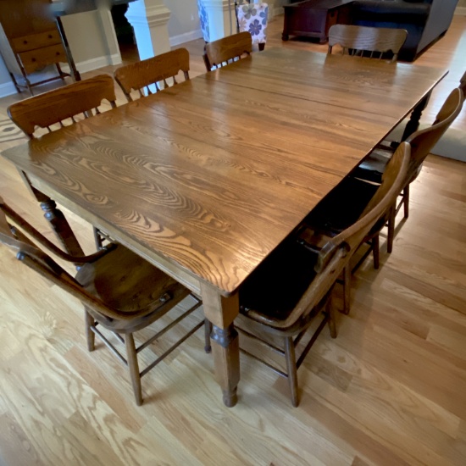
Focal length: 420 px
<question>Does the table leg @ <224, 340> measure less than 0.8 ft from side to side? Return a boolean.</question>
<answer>True</answer>
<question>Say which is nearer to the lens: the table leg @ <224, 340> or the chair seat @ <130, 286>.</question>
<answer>The table leg.</answer>
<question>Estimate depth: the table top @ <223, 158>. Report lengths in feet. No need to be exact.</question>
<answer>6 ft.</answer>
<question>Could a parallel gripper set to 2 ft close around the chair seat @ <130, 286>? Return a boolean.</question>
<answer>True</answer>
